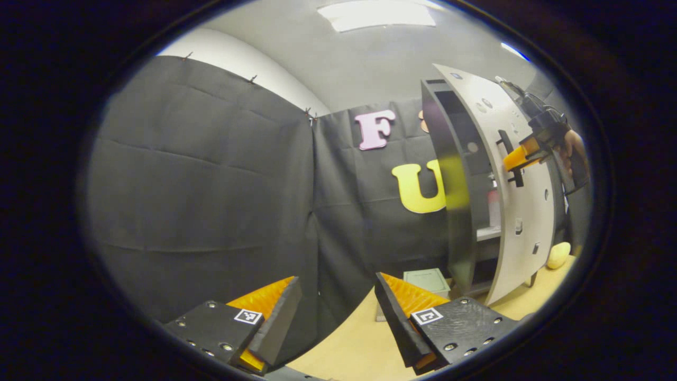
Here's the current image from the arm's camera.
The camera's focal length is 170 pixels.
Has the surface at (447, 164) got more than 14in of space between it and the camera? Yes
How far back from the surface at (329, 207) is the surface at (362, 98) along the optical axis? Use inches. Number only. 53.0
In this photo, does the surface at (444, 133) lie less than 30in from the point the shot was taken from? Yes
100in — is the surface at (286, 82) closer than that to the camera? Yes
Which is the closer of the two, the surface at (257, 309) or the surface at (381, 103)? surface at (257, 309)
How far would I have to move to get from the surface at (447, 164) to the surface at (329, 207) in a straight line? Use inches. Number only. 31.8
